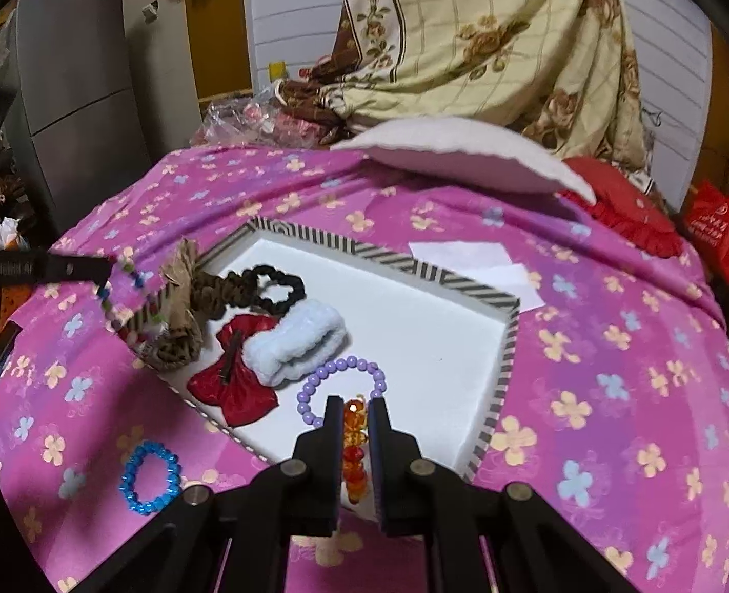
Measured from the camera, the striped tray at (510,328) is 0.263 metres away.
The distance from the camera to the spot at (283,260) is 0.367 metres.
From the viewpoint of this photo, the spot at (398,417) is 0.227 metres away.
The photo places the red bow at (234,379) at a depth of 0.232 metres.
Relative to the camera, the pale pillow at (460,157) sits at a depth of 0.432 metres.
The range from the camera to the spot at (512,90) is 0.595 metres.
From the look of it, the spot at (140,127) is 1.039 metres from the camera.
